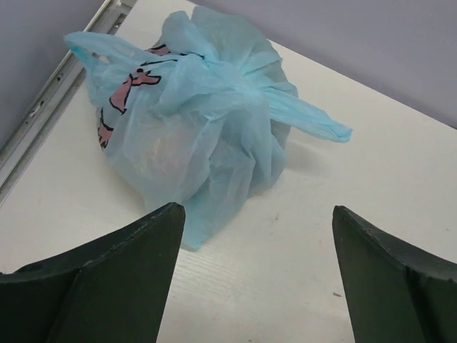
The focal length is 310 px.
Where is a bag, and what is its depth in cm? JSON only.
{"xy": [195, 121], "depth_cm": 27.3}
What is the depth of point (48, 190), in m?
0.34
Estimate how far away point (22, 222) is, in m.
0.32
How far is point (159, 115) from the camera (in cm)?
28.2
